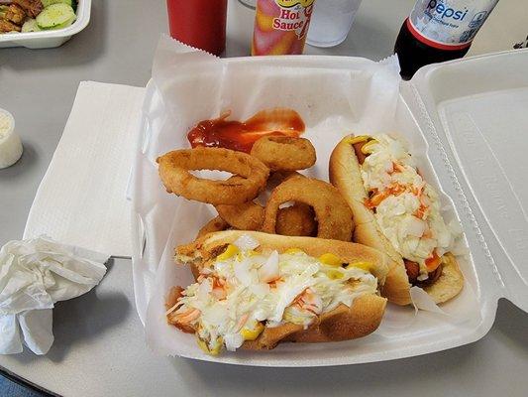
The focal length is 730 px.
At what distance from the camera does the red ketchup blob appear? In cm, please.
60.9 centimetres
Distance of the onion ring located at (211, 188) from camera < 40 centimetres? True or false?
False
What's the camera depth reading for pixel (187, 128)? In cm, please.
58.8 centimetres
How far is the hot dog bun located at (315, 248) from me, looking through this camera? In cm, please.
49.5 centimetres
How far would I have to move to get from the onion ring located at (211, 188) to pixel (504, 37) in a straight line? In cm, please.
38.6 centimetres
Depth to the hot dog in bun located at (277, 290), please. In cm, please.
46.9 centimetres
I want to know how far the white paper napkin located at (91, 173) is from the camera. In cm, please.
55.9 centimetres
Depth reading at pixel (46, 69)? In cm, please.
63.0 centimetres
